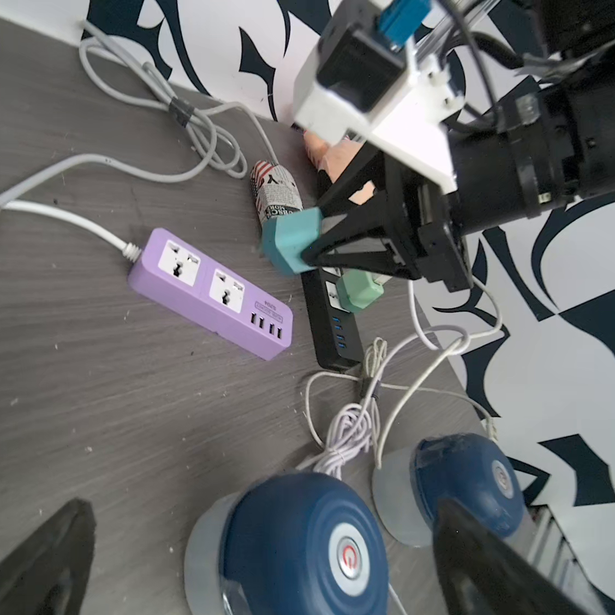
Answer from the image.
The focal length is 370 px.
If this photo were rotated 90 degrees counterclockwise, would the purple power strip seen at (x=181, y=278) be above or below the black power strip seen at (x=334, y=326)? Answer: below
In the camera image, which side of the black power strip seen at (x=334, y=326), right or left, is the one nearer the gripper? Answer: left
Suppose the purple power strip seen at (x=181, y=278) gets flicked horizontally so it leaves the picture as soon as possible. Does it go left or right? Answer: left
